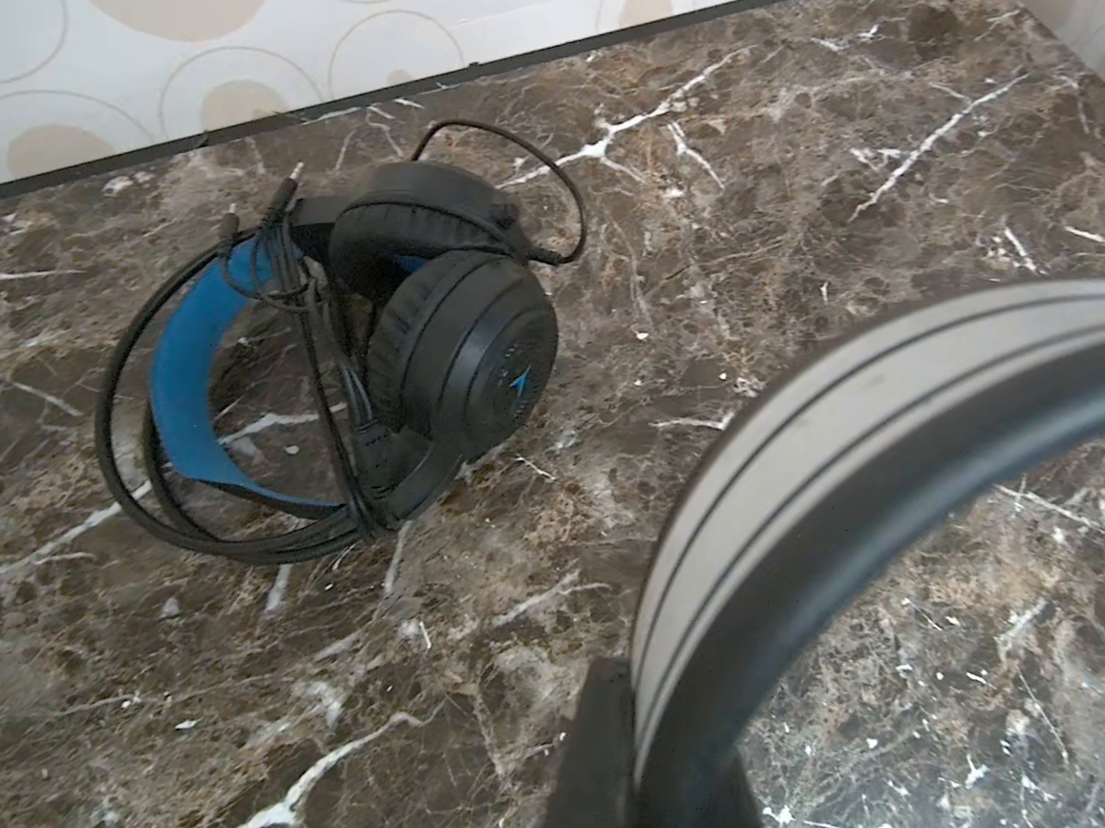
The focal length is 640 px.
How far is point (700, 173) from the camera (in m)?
0.48
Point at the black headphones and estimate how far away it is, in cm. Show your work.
Position in the image: (422, 246)
Edges: (250, 231), (456, 471)
Size in pixels = √((456 − 250)² + (471 − 231)²) = 316 px
Physical size ≈ 16.1 cm
Distance from the camera = focal length × physical size ÷ size in pixels = 640 × 16.1 ÷ 316 = 32.6 cm
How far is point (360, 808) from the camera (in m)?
0.28
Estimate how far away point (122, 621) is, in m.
0.30
